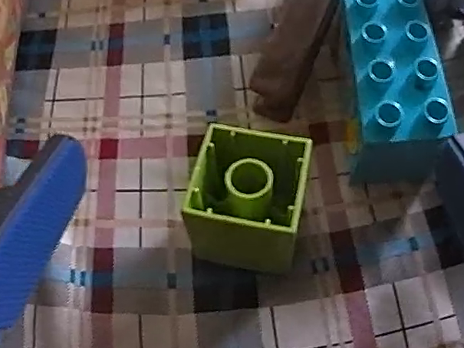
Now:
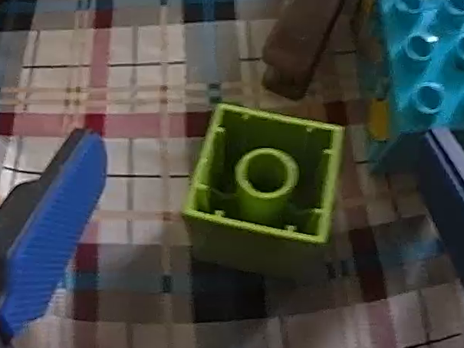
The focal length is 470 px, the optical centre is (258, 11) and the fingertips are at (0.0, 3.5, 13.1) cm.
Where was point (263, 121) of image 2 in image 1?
[246, 136]
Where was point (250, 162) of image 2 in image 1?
[235, 170]
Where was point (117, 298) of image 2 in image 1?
[129, 293]
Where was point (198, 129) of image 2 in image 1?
[196, 148]
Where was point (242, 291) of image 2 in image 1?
[238, 286]
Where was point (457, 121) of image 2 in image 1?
[418, 133]
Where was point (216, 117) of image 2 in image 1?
[208, 135]
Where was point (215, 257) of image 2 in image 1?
[214, 256]
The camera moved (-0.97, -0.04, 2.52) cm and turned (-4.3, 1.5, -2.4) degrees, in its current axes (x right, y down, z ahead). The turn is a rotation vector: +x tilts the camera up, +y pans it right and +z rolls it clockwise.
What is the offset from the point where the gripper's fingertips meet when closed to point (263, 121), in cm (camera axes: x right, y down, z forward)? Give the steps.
In image 1: (246, 136)
Lens distortion: small
With the camera's turn undone = (246, 136) rotated by (4.3, -1.5, 2.4) degrees = (230, 98)
Parallax in x = 230 - 263 = -33 px
Pixels from centre = 230 - 258 = -28 px
Depth = (focal length × move right - pixels from centre × move ahead) / parallax = (470 × (-0.97) - (-28) × 2.52) / (-33) = (-455.9 - (-70.56)) / (-33) = -385.34 / (-33) = 11.7 cm
Right of the camera = (x - centre x) × depth / focal length = (263 - 258) × 11.7 / 470 = 0.1 cm
Down from the camera = (y - centre y) × depth / focal length = (121 - 11) × 11.7 / 470 = 2.7 cm
Offset = (right, down, depth) - fingertips = (0.1, 2.7, 11.7) - (0.0, 3.5, 13.1) = (0.1, -0.8, -1.4) cm
Would the fingertips close on that exact spot? maybe
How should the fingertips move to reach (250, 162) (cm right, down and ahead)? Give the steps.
In image 1: (235, 170)
Lens distortion: small
With the camera's turn undone = (235, 170) rotated by (4.3, -1.5, 2.4) degrees = (218, 131)
Parallax in x = 218 - 250 = -32 px
Pixels from centre = 218 - 258 = -40 px
Depth = (focal length × move right - pixels from centre × move ahead) / parallax = (470 × (-0.97) - (-40) × 2.52) / (-32) = (-455.9 - (-100.8)) / (-32) = -355.1 / (-32) = 11.1 cm
Right of the camera = (x - centre x) × depth / focal length = (250 - 258) × 11.1 / 470 = -0.2 cm
Down from the camera = (y - centre y) × depth / focal length = (162 - 11) × 11.1 / 470 = 3.6 cm
Offset = (right, down, depth) - fingertips = (-0.2, 3.6, 11.1) - (0.0, 3.5, 13.1) = (-0.2, 0.1, -2.0) cm
Would the fingertips close on that exact spot? yes
